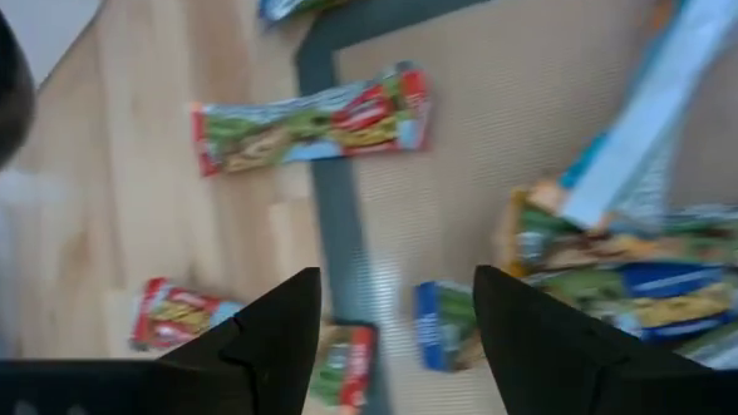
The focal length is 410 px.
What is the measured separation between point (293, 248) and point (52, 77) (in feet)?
0.75

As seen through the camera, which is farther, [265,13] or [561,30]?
[265,13]

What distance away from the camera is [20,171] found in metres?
0.29

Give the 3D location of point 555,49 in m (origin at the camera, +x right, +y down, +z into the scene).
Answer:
(0.084, -0.071, 0.184)

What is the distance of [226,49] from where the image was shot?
240mm

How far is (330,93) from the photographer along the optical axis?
0.20 m

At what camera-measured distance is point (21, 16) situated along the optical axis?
0.823 feet

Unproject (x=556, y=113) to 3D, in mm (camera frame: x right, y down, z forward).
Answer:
(83, -42, 181)

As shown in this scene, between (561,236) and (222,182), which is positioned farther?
(222,182)

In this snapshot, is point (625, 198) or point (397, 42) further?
point (397, 42)

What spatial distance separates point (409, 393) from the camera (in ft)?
0.63

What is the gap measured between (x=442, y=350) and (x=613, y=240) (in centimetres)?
7.9

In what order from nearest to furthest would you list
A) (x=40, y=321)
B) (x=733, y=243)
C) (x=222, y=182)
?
(x=733, y=243)
(x=222, y=182)
(x=40, y=321)

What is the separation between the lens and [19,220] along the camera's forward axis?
11.24 inches

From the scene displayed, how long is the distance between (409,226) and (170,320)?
0.14 m

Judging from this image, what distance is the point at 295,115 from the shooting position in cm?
19.8

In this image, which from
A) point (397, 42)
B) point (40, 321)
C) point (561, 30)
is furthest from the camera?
point (40, 321)

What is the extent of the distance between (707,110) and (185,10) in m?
0.28

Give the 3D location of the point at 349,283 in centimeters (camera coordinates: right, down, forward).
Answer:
(-1.0, 3.9, 20.4)

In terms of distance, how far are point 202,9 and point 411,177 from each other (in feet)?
0.56

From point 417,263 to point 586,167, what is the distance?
0.276 feet

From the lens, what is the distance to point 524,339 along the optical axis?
0.08 m

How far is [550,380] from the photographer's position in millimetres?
69
